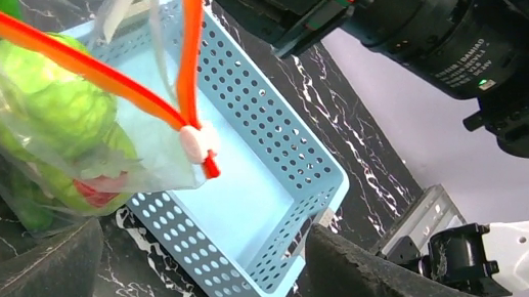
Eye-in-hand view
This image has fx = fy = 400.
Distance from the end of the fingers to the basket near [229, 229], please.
30.3 cm.

